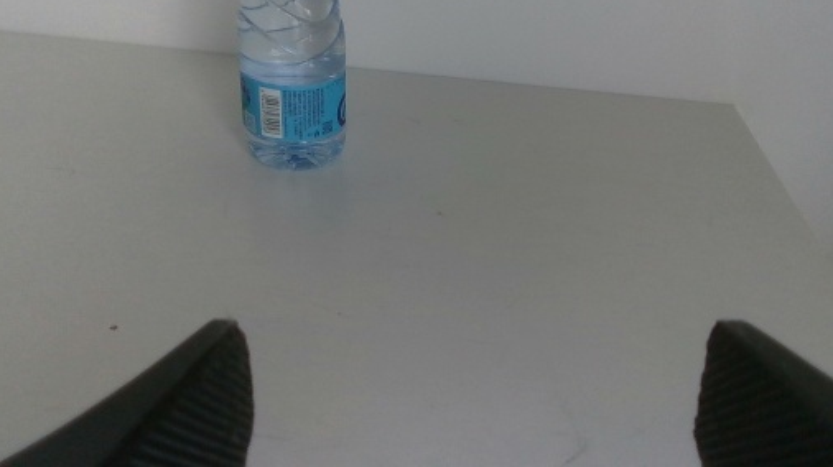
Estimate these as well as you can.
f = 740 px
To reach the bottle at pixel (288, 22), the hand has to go left.
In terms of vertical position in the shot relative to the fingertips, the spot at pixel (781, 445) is further down.
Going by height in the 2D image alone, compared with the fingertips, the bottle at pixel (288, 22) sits higher.
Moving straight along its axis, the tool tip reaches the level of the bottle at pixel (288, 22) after 13.8 in.
